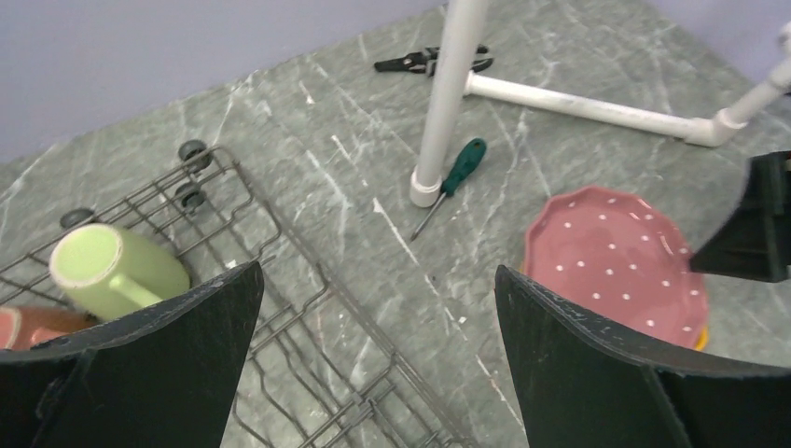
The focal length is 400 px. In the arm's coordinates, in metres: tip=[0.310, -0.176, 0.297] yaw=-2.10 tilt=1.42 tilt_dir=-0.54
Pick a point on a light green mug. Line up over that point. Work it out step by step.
Light green mug: pixel (114, 271)
Spot straight below the gripper: (378, 390)
Gap right in the picture ≈ -0.216 m
Gap up in the picture ≈ 0.071 m
Picture right, in the arm's axes = (cos(yaw), sin(yaw)) = (cos(-2.10), sin(-2.10)) = (-0.505, -0.863)
Picture up, in the arm's axes = (-sin(yaw), cos(yaw)) = (0.863, -0.505)
Move = gap right · picture right + gap up · picture up = -0.216 · (-0.505, -0.863) + 0.071 · (0.863, -0.505) = (0.170, 0.151) m
Target = tip + move = (0.310, -0.176) + (0.170, 0.151) = (0.480, -0.025) m
Distance to move = √(0.170² + 0.151²) = 0.227 m
Already lined up (within 0.02 m)? 0.227 ≥ 0.02, so no
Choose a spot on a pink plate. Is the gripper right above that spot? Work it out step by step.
Pink plate: pixel (608, 254)
Spot straight below the gripper: (378, 390)
Gap right in the picture ≈ 0.243 m
Gap up in the picture ≈ 0.133 m
Picture right, in the arm's axes = (cos(yaw), sin(yaw)) = (cos(-2.10), sin(-2.10)) = (-0.505, -0.863)
Picture up, in the arm's axes = (-sin(yaw), cos(yaw)) = (0.863, -0.505)
Move = gap right · picture right + gap up · picture up = 0.243 · (-0.505, -0.863) + 0.133 · (0.863, -0.505) = (-0.008, -0.277) m
Target = tip + move = (0.310, -0.176) + (-0.008, -0.277) = (0.302, -0.453) m
Distance to move = √((-0.008)² + (-0.277)²) = 0.277 m
Lined up (within 0.02 m)? 0.277 ≥ 0.02, so no
